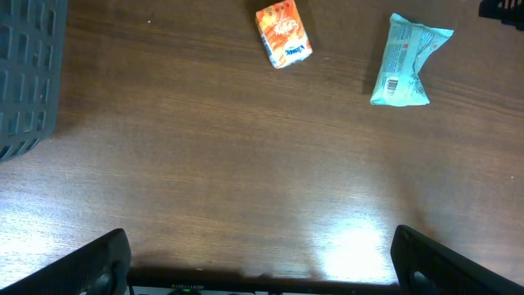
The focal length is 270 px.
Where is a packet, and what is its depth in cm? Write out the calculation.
Pixel: (415, 40)
Endpoints: (398, 105), (422, 25)
Apparent span = √((422 − 398)² + (105 − 25)²) = 84 px
Real span ≈ 11.3 cm
Depth = focal length × real span ÷ apparent span = 270 × 11.3 ÷ 84 = 36.3 cm
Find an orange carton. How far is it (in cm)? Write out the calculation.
Pixel: (281, 27)
Endpoints: (263, 41), (303, 26)
Apparent span = √((303 − 263)² + (41 − 26)²) = 43 px
Real span ≈ 5.5 cm
Depth = focal length × real span ÷ apparent span = 270 × 5.5 ÷ 43 = 34.5 cm
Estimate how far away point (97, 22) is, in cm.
33.2
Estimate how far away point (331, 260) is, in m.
0.427
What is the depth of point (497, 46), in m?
0.423
